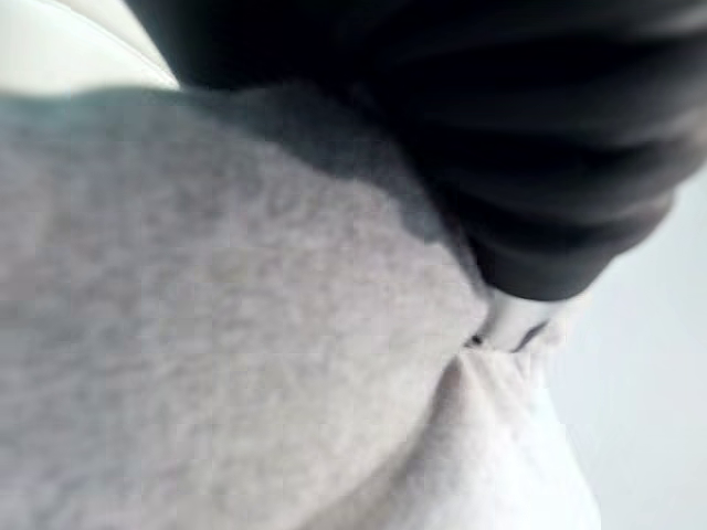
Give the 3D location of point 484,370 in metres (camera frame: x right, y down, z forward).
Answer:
(0.034, 0.026, 0.093)

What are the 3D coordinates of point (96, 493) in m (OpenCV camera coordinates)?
(-0.033, 0.027, 0.041)

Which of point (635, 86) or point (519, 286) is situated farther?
point (519, 286)

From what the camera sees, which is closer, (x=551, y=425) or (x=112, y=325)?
(x=112, y=325)

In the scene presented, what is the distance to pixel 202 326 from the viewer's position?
0.054 m

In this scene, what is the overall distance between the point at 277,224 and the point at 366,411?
0.137 feet

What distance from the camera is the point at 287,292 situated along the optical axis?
0.203 feet

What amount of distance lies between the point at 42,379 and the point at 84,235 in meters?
0.020

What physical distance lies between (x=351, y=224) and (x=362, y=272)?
1.0 cm

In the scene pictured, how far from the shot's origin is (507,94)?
1.77 inches

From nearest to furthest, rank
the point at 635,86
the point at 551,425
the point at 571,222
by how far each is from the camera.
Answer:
the point at 635,86
the point at 571,222
the point at 551,425

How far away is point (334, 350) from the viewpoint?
0.214 feet

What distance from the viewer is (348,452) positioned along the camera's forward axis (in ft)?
0.218

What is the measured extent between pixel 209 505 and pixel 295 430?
0.016 metres

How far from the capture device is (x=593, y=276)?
0.238 ft

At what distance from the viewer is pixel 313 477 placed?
0.061 m

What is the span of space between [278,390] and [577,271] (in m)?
0.064

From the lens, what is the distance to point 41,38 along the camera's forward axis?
0.948ft

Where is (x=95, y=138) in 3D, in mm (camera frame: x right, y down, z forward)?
(-38, -20, 48)

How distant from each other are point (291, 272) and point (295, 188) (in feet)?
0.052

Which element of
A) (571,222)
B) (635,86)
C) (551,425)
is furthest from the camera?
(551,425)

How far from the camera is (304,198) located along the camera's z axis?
2.51 inches
